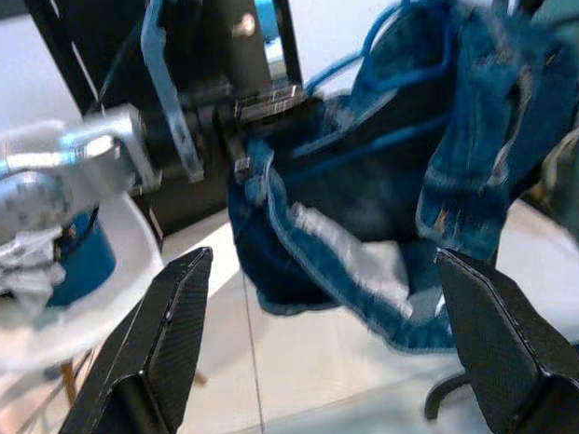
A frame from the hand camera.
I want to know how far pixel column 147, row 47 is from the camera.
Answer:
About 232 mm
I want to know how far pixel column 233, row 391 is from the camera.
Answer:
About 965 mm
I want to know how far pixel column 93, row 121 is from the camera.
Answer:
About 259 mm
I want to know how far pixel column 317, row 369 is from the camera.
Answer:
About 970 mm
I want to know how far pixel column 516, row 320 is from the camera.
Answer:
About 76 mm
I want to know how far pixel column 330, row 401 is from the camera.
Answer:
About 897 mm
